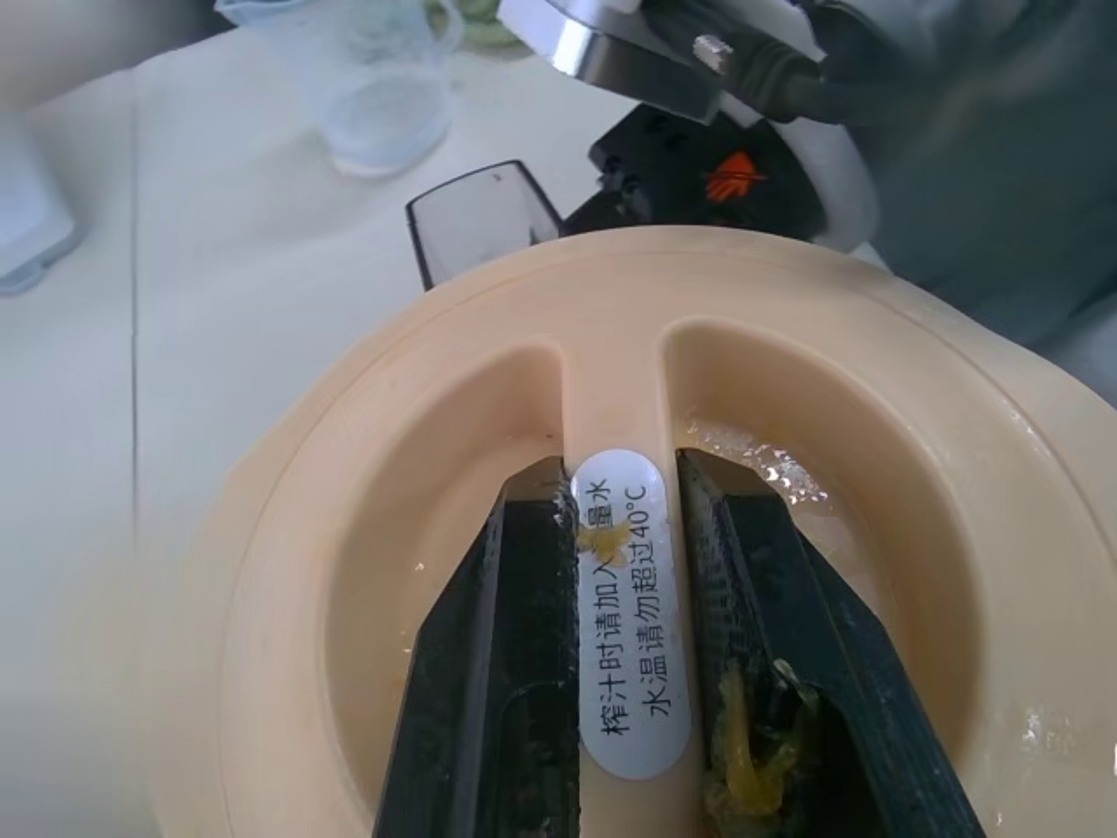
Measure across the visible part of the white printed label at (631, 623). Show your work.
Real size ~ 4.1 cm
Edges: (625, 450), (637, 778)
Size in pixels = sqrt((637 - 625)**2 + (778 - 450)**2) = 328 px
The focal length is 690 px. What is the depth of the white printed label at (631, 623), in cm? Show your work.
Depth = focal length * real size / size in pixels = 690 * 4.1 / 328 = 8.6 cm
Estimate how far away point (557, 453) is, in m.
0.122
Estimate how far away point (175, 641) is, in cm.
10.1
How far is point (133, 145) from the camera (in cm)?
43.0
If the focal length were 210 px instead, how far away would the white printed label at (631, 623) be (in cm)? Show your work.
Depth = focal length * real size / size in pixels = 210 * 4.1 / 328 = 2.6 cm
